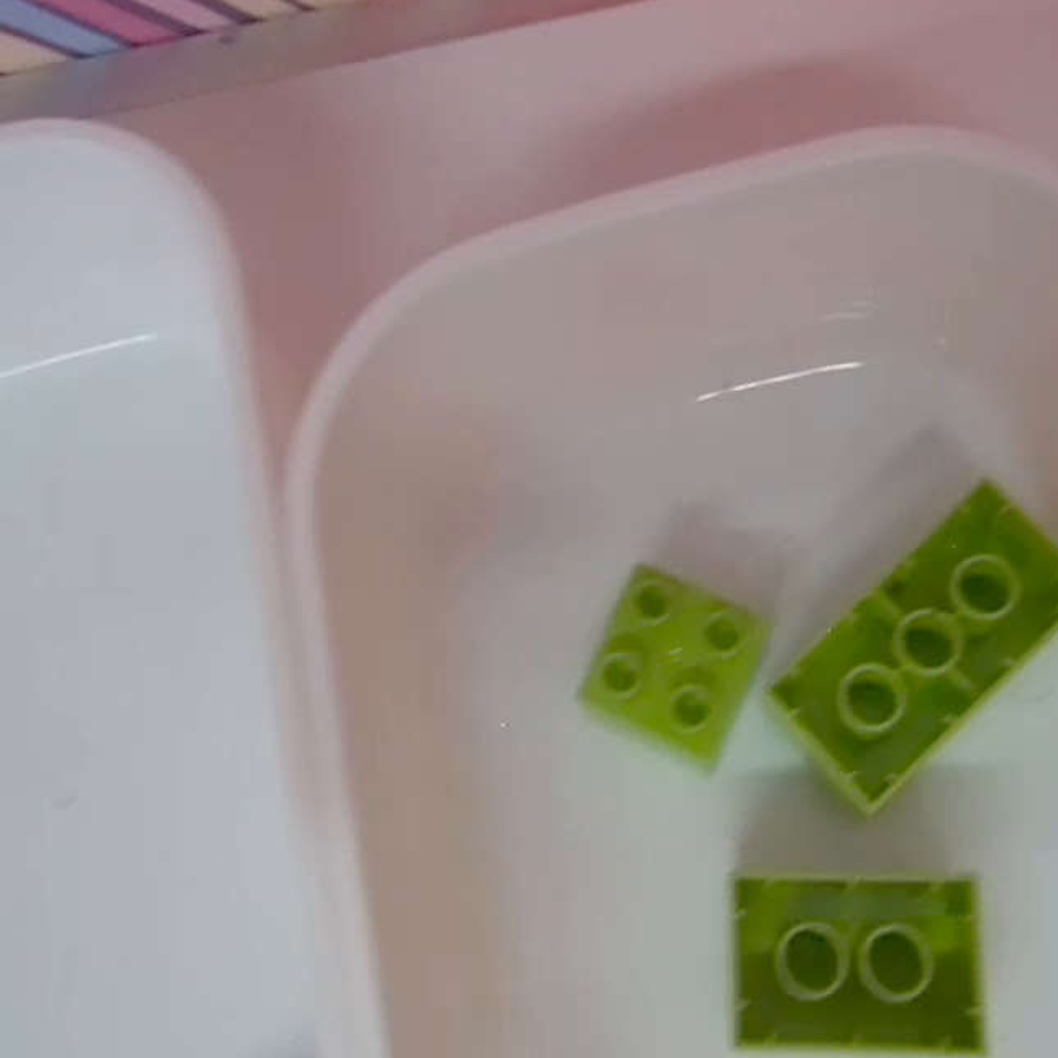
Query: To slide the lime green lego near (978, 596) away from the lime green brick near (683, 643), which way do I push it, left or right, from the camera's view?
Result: right
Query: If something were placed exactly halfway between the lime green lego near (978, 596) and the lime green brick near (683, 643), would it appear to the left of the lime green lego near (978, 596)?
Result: yes
